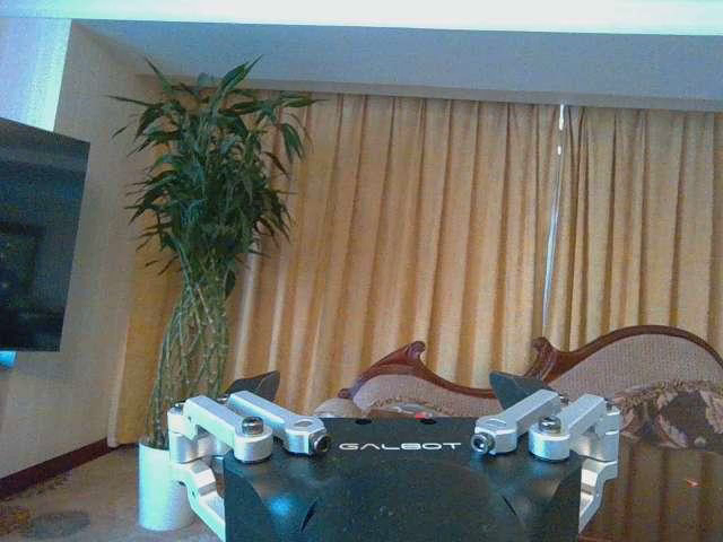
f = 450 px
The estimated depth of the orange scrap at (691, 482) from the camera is 64cm.
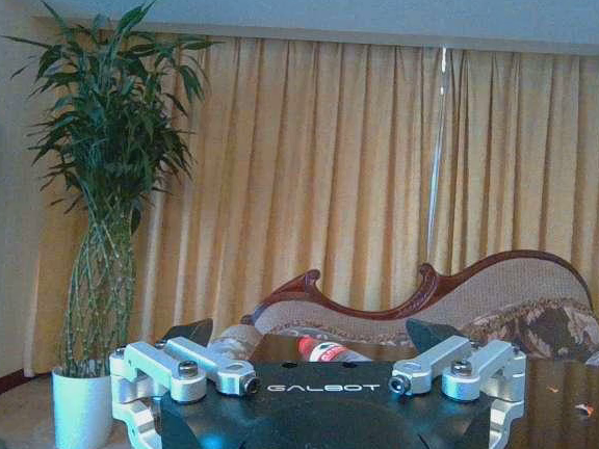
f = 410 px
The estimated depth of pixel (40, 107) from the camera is 249cm.
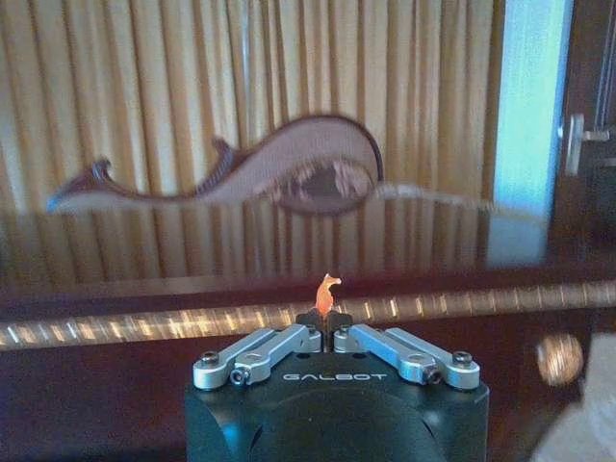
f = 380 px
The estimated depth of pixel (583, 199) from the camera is 162cm.
